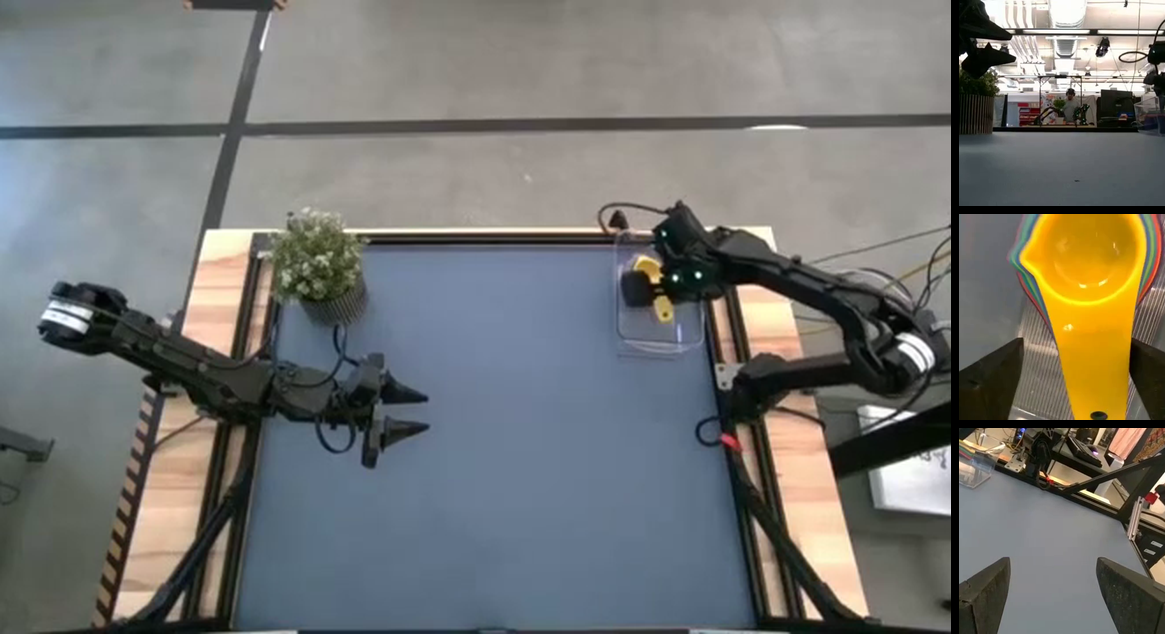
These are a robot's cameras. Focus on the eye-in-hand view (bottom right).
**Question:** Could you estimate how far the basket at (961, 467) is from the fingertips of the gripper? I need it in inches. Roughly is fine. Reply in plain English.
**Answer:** The basket at (961, 467) is 17 inches away.

